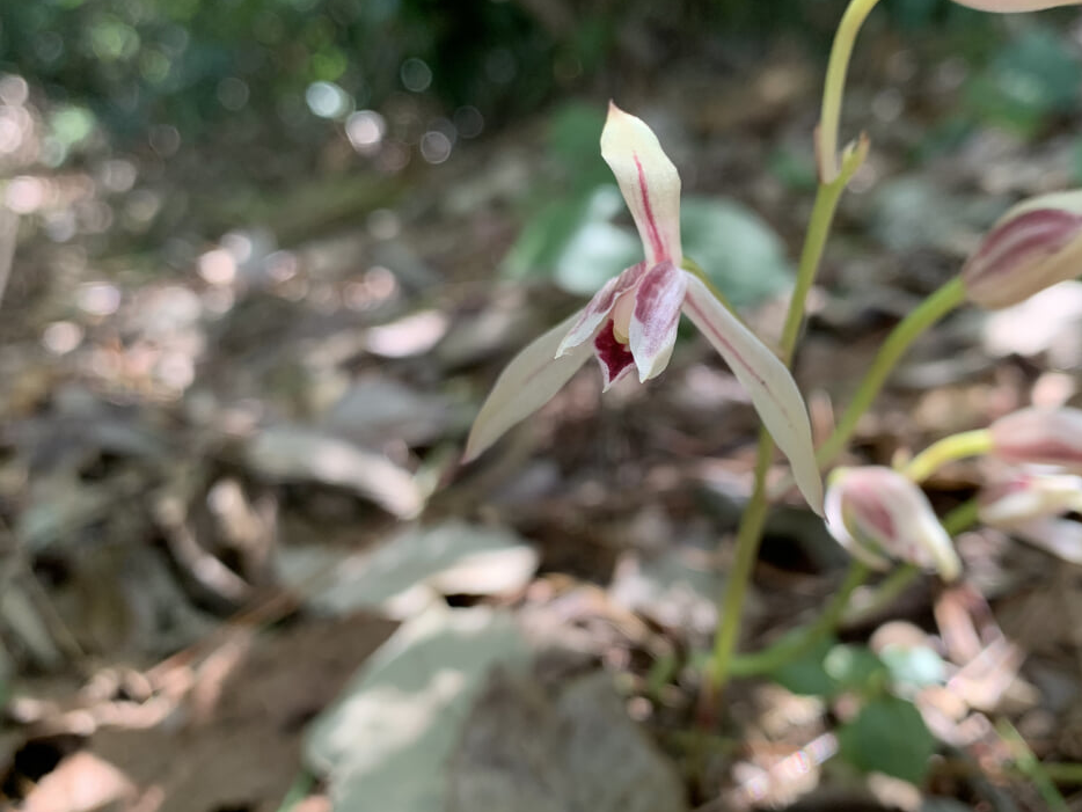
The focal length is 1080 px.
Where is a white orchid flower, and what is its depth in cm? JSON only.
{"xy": [649, 320], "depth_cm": 9.4}
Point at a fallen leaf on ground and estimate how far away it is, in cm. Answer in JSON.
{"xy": [204, 765], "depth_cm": 13.7}
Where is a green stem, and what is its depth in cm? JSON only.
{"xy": [801, 291], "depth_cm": 10.9}
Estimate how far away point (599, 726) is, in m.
0.131
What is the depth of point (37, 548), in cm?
18.1
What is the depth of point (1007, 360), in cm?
19.3
